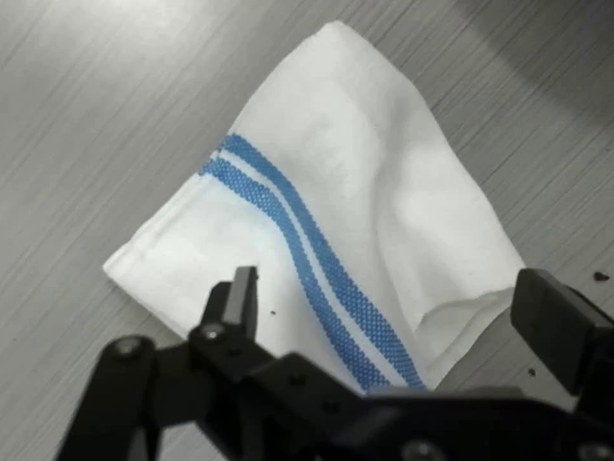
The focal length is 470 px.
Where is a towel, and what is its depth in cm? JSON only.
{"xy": [333, 197], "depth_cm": 17.6}
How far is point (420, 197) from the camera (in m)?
0.200
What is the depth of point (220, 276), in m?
0.216
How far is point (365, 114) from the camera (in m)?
0.175
